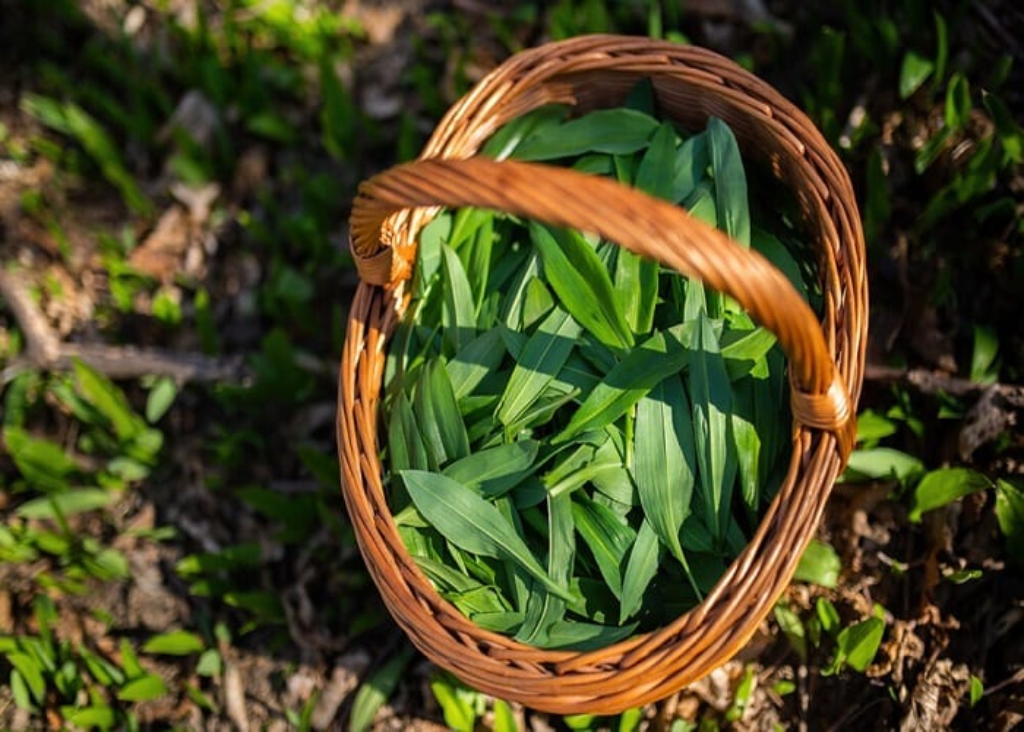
Q1. camera to the green leaf at (713, 428) distance pls
A1. 84.5 cm.

Q2. Give me a length estimate for the green leaf at (713, 428).
A2. 14.3 cm.

